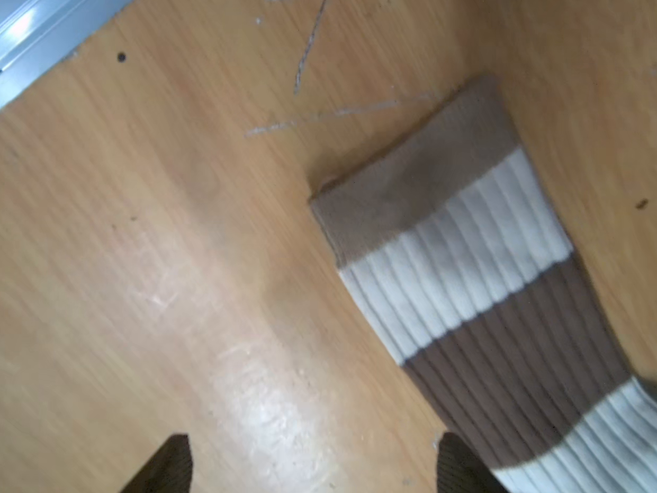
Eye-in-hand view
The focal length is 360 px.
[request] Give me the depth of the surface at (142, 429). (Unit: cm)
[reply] 14.5
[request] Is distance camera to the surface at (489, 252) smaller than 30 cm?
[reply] yes
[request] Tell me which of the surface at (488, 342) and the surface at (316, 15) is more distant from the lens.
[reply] surface at (488, 342)
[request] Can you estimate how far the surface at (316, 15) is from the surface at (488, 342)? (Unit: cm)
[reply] 12.9
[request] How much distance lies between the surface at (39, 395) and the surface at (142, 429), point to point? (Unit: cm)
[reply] 4.3
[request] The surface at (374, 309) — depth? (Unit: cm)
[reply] 13.9
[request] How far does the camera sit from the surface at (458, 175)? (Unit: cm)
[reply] 12.9
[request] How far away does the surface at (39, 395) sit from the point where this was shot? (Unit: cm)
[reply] 13.6
